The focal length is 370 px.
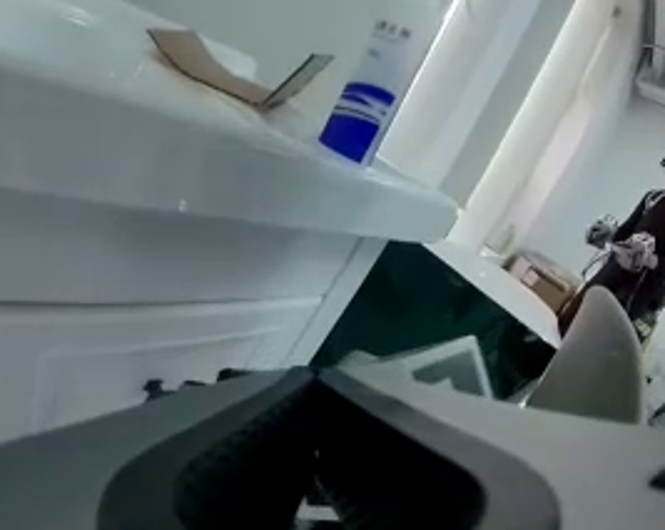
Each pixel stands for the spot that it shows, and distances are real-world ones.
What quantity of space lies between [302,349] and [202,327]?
0.17 metres

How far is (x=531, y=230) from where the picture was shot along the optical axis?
3.05m

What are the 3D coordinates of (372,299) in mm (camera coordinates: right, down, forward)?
(90, 80, 861)

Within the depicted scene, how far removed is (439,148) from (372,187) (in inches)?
47.28

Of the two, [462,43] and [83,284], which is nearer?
[83,284]

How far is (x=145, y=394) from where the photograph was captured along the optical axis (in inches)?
12.65

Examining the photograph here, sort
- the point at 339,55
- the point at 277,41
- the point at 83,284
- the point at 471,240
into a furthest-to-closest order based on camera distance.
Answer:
1. the point at 471,240
2. the point at 339,55
3. the point at 277,41
4. the point at 83,284

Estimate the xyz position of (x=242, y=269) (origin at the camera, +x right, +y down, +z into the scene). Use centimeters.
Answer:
(-7.0, 0.5, 29.1)

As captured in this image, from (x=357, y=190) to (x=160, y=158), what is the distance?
0.14 m

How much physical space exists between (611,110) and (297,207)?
385.0 centimetres

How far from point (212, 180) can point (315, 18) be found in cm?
94.1

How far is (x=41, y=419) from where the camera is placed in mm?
257

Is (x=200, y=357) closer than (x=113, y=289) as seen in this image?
No

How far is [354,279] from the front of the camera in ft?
1.37

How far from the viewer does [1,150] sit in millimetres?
103

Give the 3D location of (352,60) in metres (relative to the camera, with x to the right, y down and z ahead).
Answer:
(0.068, -0.634, 1.051)

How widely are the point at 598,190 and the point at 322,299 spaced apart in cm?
400.6

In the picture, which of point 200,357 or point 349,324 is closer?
point 200,357

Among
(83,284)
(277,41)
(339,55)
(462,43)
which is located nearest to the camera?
(83,284)

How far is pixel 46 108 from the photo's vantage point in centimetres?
10.5

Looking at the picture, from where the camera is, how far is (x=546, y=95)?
194.4cm

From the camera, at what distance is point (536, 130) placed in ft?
6.78

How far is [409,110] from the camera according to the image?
1314mm
